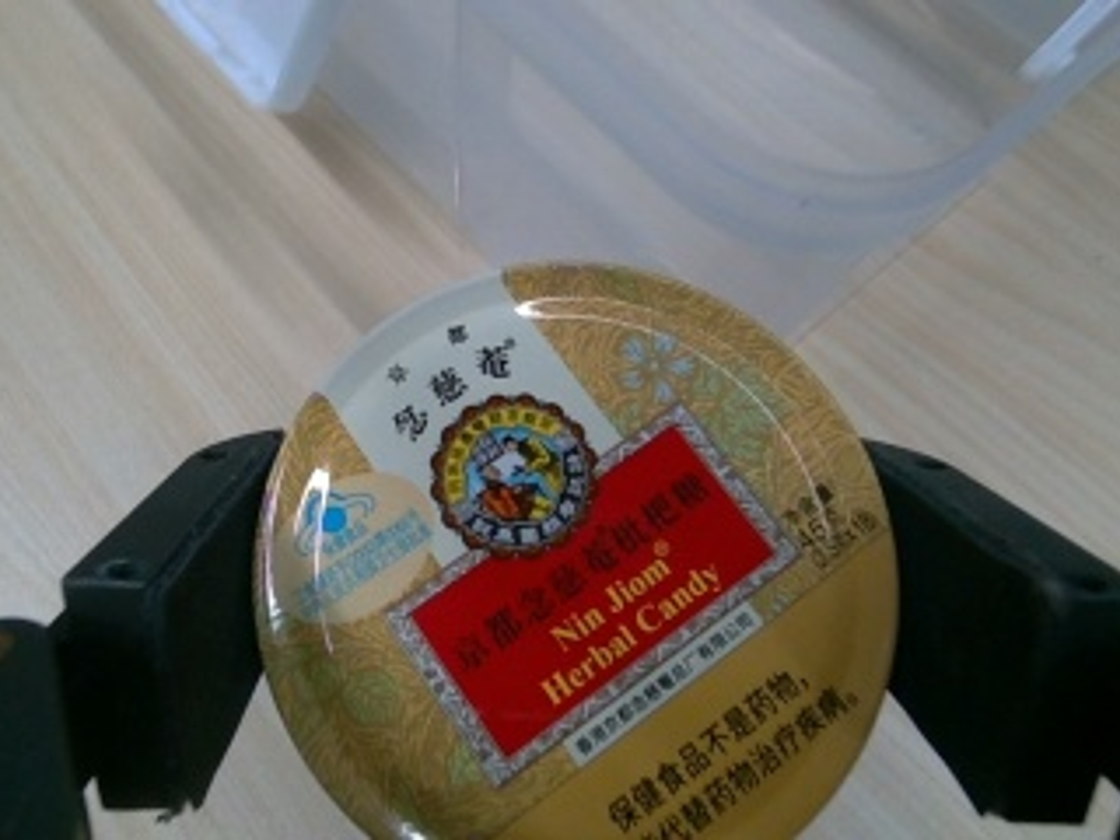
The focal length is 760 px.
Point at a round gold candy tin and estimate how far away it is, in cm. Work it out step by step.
Location: (579, 568)
Endpoints: (260, 551), (890, 551)
Apparent size = 890 - 260 = 630 px
Real size ~ 5.9 cm
Depth = focal length * real size / apparent size = 760 * 5.9 / 630 = 7.1 cm
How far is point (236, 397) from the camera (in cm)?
21.6
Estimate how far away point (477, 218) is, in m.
0.242
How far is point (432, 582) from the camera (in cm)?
7.1
